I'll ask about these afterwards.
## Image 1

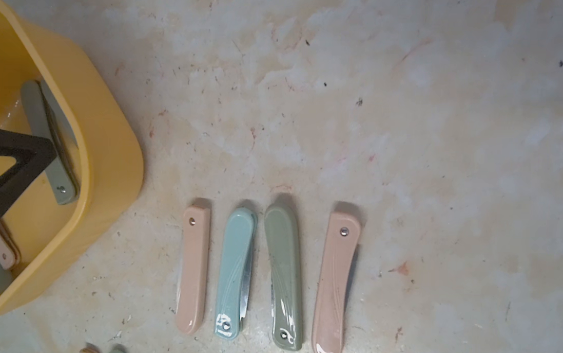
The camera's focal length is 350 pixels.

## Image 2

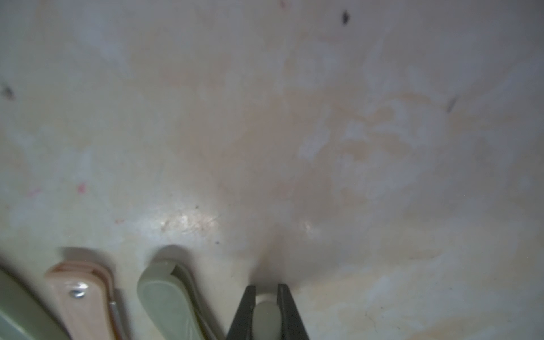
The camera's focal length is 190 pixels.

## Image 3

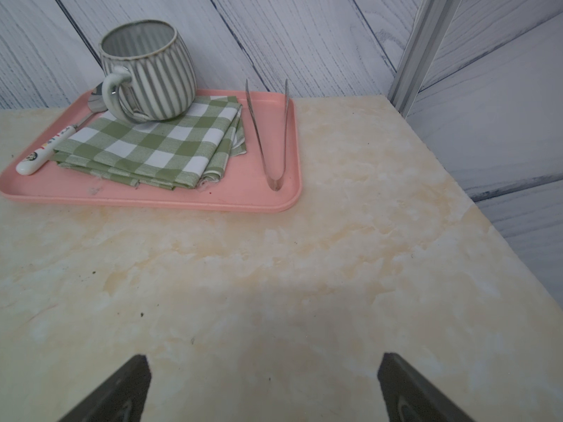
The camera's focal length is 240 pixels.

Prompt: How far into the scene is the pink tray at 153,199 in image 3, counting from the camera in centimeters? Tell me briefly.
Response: Depth: 22.1 centimeters.

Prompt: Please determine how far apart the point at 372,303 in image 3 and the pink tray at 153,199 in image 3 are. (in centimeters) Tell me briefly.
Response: Approximately 21.4 centimeters.

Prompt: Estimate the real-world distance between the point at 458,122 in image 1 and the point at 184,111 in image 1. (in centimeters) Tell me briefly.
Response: Approximately 19.0 centimeters.

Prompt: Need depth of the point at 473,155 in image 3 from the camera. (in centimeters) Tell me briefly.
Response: Close to 33.0 centimeters.

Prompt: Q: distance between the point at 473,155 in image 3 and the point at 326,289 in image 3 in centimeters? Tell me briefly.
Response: It's about 28.4 centimeters.

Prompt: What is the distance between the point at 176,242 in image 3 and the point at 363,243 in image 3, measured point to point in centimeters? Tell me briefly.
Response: It comes to 17.2 centimeters.

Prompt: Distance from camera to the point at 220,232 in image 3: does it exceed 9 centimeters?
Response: yes

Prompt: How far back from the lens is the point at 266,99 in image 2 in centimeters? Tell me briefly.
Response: Roughly 6.5 centimeters from the viewpoint.

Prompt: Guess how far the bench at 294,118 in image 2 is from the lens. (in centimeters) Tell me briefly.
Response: Depth: 6.8 centimeters.

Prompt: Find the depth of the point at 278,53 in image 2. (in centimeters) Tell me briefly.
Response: The depth is 6.0 centimeters.

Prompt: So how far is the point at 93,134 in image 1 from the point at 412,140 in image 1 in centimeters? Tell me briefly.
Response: They're about 20.0 centimeters apart.

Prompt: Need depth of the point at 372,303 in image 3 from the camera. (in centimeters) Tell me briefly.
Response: Somewhere near 19.1 centimeters.

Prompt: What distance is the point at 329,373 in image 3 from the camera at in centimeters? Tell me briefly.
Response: The point at 329,373 in image 3 sits about 15.7 centimeters away.

